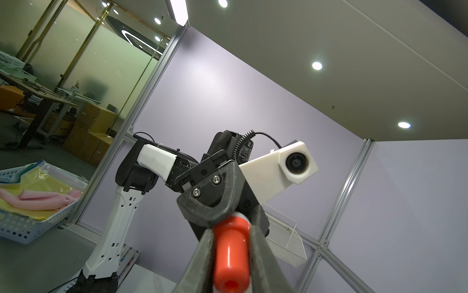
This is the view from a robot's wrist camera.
[request] Fingertips: closer than 0.013 m to the red cap? (yes/no)
[reply] No
